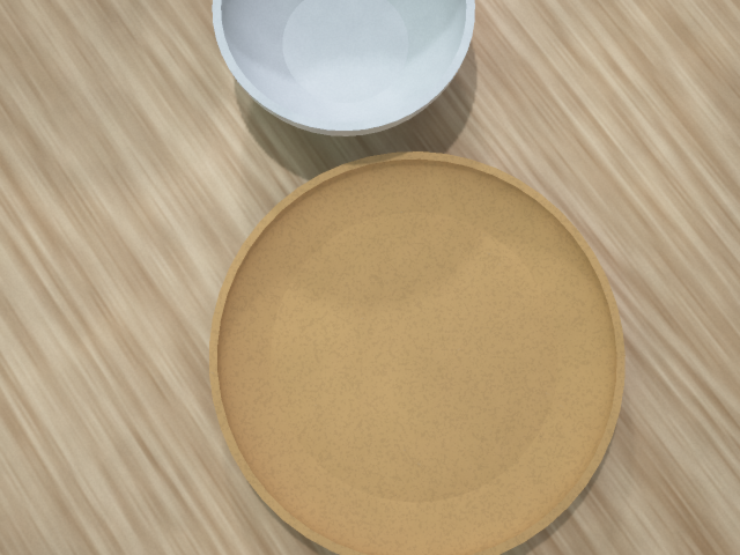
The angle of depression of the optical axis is 81 deg.
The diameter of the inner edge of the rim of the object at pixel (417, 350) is 143 mm.
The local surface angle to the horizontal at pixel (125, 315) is 0 deg.
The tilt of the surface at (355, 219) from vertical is 74 deg.
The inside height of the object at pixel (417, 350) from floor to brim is 11 mm.
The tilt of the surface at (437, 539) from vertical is 61 deg.
